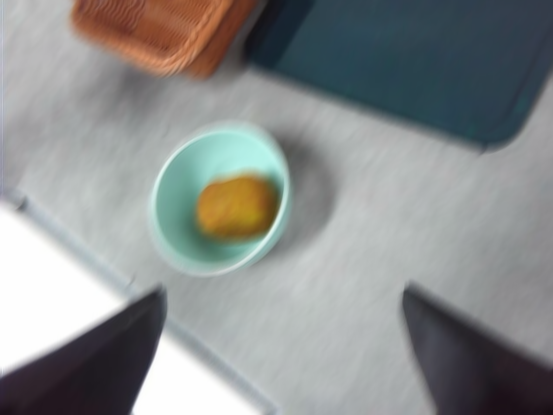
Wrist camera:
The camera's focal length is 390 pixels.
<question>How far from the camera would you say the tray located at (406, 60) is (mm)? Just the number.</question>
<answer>337</answer>
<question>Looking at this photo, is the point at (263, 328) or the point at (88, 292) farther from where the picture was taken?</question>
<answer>point at (88, 292)</answer>
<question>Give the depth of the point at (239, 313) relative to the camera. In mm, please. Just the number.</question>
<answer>330</answer>
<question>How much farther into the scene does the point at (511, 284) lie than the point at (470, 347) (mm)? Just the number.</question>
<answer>184</answer>
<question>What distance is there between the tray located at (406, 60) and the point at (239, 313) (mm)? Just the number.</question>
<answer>259</answer>
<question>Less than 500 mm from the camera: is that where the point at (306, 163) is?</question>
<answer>yes</answer>
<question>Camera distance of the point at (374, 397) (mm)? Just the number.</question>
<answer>278</answer>
